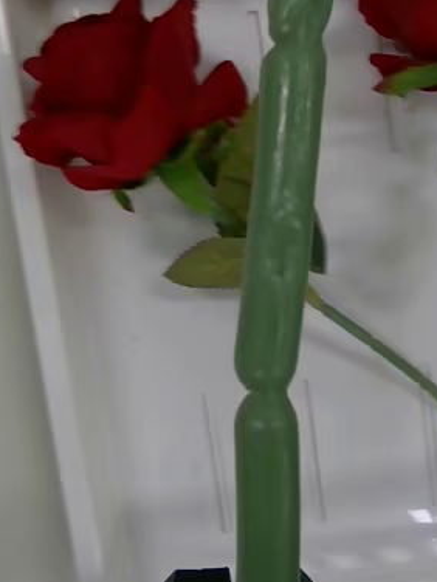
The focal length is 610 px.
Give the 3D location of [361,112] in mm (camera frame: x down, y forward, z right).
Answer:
(-85, 287, 68)

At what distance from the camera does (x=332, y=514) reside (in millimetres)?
307

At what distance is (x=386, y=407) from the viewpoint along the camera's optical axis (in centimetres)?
30.1

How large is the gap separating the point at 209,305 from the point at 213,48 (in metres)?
0.122

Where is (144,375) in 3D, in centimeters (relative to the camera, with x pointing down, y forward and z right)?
(4.2, 30.3, -3.6)

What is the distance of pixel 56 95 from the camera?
0.831ft

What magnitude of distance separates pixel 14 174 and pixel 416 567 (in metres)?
0.270

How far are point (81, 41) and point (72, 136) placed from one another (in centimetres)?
4.0

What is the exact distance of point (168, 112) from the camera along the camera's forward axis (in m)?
0.233

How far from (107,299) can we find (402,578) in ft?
0.665

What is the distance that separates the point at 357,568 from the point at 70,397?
0.169 m

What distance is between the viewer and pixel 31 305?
0.269m

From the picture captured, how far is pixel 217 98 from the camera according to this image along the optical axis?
0.800ft

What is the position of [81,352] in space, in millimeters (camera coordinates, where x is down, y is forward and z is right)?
(29, 291, -65)

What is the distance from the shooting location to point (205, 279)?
27.0 cm

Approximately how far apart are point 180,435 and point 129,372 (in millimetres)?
41

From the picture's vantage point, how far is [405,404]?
11.81 inches

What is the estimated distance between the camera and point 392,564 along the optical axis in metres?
0.308
